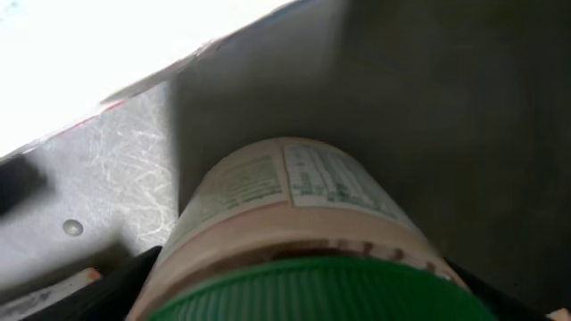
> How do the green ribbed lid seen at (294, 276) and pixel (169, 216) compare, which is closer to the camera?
The green ribbed lid seen at (294, 276).
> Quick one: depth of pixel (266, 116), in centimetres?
9.2 centimetres.
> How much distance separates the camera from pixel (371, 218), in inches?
2.4 inches.
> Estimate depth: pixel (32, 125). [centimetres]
8.9 centimetres.
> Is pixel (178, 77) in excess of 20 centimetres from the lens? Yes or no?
No.
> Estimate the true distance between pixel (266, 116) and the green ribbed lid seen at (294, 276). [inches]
2.2 inches.
